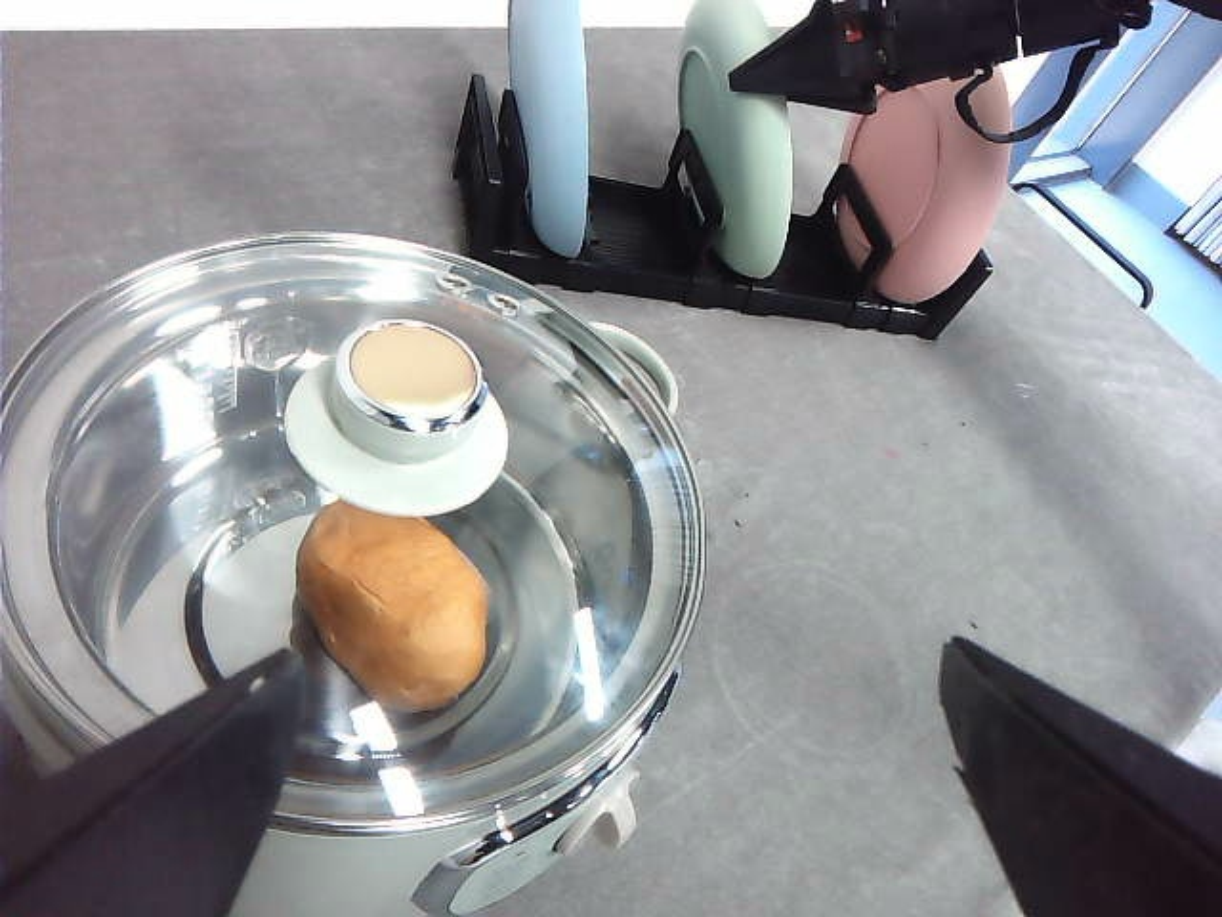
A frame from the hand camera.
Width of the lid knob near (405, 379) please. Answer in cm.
Approximately 6.0 centimetres.
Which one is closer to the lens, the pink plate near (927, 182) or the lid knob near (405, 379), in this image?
The lid knob.
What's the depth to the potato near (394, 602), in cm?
Approximately 32.5 centimetres.
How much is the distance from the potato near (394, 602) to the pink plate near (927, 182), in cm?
Approximately 49.8 centimetres.
